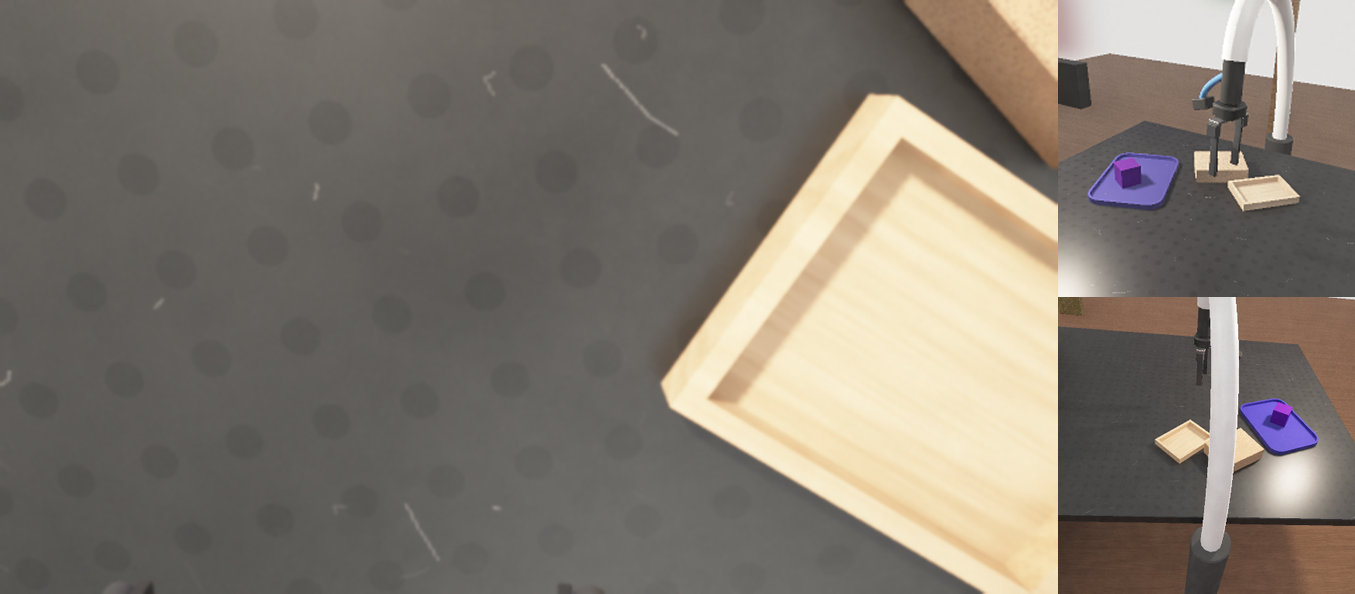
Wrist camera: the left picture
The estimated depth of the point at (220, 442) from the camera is 0.254 meters.
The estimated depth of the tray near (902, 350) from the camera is 0.237 meters.
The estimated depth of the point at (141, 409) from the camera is 0.251 meters.
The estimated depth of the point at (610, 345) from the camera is 0.242 meters.
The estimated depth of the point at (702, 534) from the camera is 0.260 meters.
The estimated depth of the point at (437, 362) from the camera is 0.245 meters.
